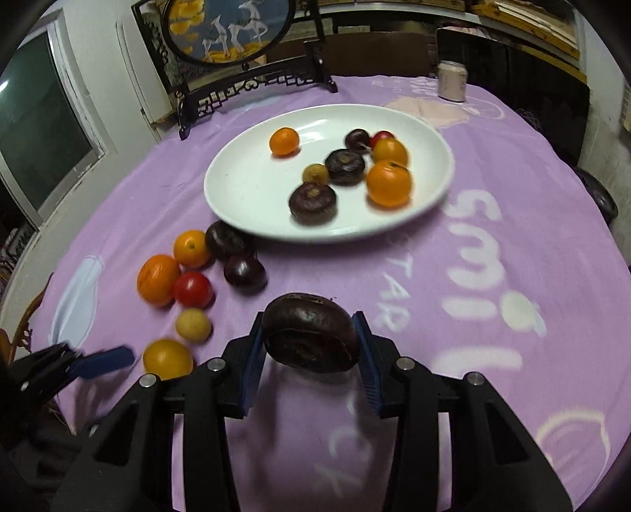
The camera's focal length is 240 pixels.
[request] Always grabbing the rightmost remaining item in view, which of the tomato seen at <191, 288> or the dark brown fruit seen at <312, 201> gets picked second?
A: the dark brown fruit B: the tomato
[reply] B: the tomato
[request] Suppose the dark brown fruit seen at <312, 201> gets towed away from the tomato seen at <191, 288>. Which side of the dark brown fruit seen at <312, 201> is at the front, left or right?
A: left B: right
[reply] B: right
